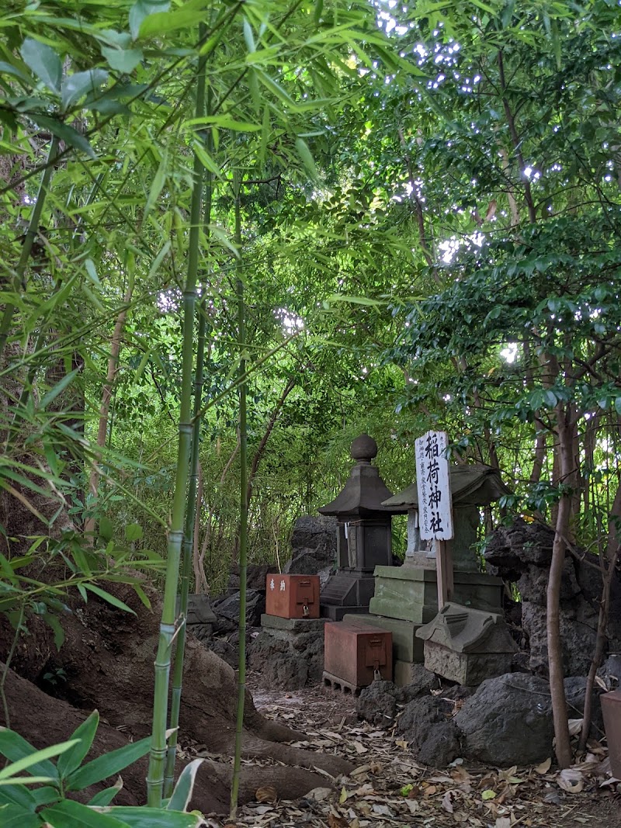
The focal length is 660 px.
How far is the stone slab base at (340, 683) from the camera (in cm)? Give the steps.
Endpoints: (321, 677), (357, 694)
Actual span: about 28.0 cm
Span in the image = sqrt((357 - 321)^2 + (694 - 677)^2) = 40 px
Depth = focal length * actual span / span in the image = 660 * 28.0 / 40 = 462.0 cm
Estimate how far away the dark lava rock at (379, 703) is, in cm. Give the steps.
Endpoints: (376, 680), (376, 726)
Actual span: about 27.0 cm
Span in the image = 726 - 680 = 46 px
Depth = focal length * actual span / span in the image = 660 * 27.0 / 46 = 387.4 cm
